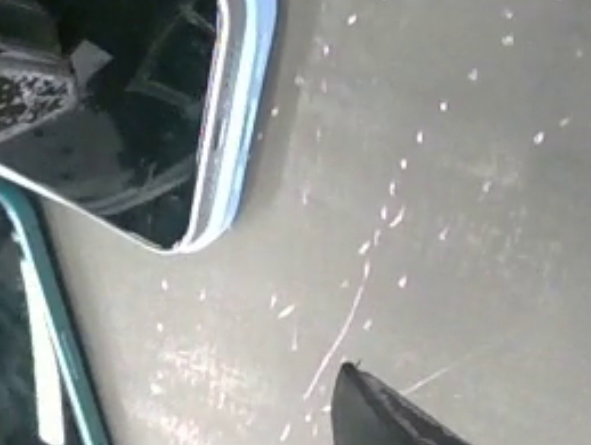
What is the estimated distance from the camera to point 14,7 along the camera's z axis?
192 mm

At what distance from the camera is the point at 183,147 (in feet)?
0.679

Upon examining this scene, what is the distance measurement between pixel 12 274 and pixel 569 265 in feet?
0.505

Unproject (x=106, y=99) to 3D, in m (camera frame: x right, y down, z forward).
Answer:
(-0.046, -0.029, 0.212)

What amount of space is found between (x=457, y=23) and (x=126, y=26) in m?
0.072

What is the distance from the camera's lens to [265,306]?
0.229 meters

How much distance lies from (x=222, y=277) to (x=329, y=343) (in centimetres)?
3.3

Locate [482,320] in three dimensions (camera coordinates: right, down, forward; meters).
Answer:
(0.040, 0.022, 0.203)

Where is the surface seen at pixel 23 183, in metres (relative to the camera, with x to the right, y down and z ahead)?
(-0.074, -0.011, 0.236)

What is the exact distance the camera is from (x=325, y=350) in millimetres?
226

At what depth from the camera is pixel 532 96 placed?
0.180m

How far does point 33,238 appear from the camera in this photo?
25.0cm

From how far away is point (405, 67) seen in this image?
0.190 metres

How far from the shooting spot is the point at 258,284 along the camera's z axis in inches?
8.96

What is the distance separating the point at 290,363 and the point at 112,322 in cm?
5.9

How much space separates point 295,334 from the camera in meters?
0.228
